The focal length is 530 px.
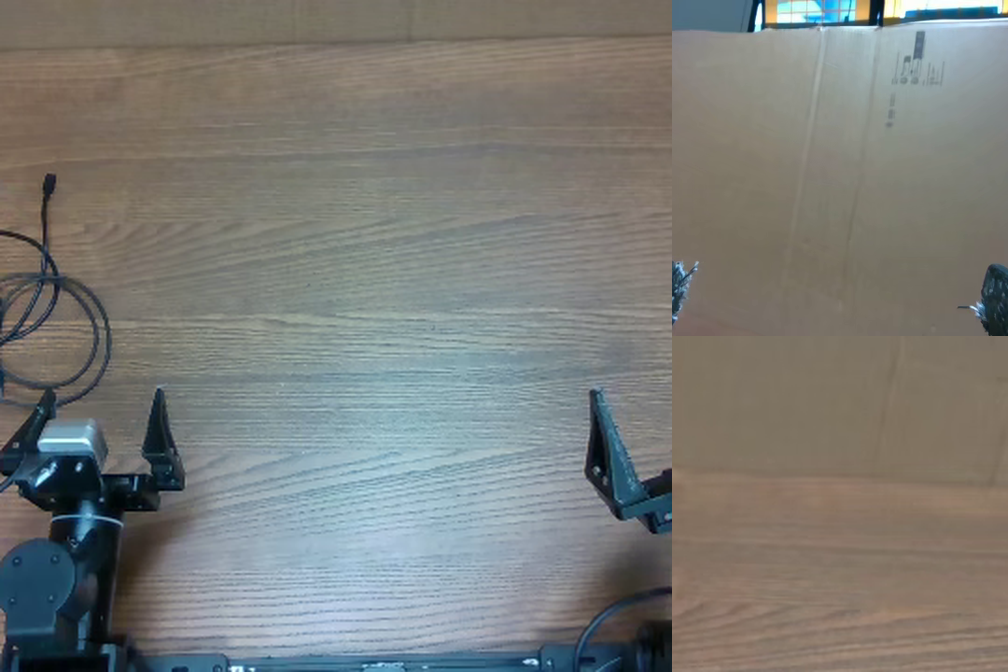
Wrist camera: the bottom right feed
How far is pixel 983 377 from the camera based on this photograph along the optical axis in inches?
24.47

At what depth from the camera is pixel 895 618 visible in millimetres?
406

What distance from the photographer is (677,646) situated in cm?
33.8

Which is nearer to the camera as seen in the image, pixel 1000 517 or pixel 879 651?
pixel 879 651

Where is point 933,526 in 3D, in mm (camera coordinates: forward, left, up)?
(553, -91, -24)

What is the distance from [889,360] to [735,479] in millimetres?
210

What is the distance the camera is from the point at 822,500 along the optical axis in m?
0.57

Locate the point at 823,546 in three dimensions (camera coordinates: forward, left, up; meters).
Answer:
(0.487, 0.016, -0.039)

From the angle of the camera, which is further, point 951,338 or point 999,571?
point 951,338

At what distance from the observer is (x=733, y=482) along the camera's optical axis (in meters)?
0.58

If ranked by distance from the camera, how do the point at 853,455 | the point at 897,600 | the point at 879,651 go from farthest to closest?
the point at 853,455 → the point at 897,600 → the point at 879,651

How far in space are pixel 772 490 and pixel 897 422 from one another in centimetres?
16.3

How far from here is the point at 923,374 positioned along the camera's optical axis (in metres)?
0.61

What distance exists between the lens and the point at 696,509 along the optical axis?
51.6 centimetres

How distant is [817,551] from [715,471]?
19.5 cm

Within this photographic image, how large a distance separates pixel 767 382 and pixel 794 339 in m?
0.05

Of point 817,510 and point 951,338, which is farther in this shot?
point 951,338

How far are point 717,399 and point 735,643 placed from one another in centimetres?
31.5

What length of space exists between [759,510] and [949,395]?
0.829 feet

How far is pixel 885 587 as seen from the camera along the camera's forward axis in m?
0.44

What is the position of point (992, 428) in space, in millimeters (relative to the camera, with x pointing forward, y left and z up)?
(649, -170, 85)

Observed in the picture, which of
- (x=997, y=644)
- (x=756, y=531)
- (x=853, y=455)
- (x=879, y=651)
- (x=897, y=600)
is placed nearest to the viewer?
(x=879, y=651)

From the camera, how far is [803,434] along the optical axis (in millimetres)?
613
